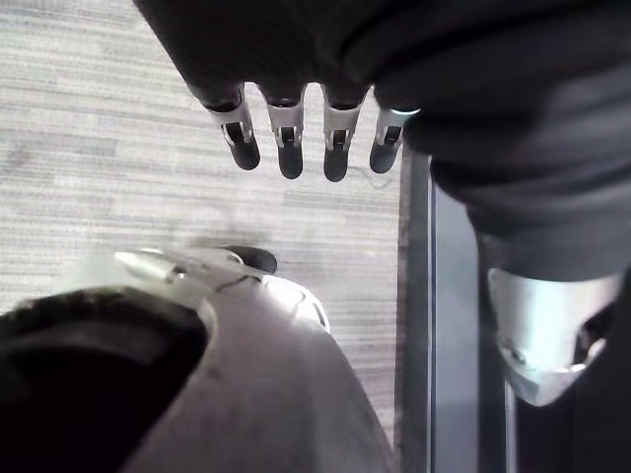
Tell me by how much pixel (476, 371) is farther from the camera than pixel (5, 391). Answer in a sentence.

The range offset of pixel (476, 371) beyond pixel (5, 391) is 453 mm.

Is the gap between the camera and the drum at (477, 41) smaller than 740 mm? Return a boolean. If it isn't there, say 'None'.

None

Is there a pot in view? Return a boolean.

false

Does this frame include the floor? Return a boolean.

true

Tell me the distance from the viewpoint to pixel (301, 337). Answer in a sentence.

Pixel (301, 337) appears at a camera distance of 149 mm.

